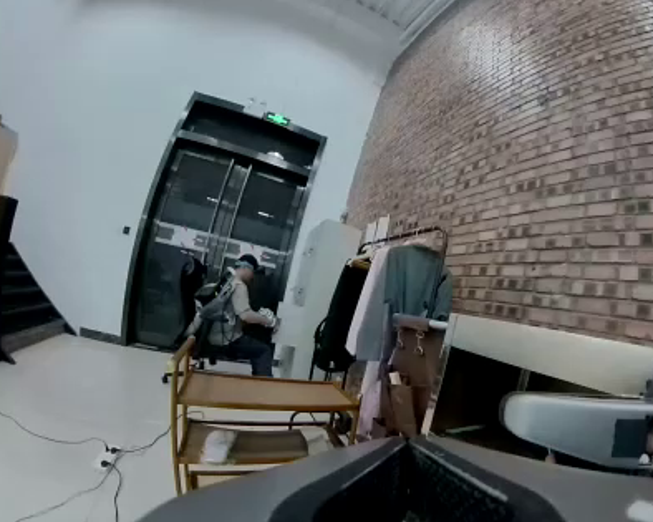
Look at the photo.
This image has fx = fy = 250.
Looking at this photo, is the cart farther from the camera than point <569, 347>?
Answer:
Yes.
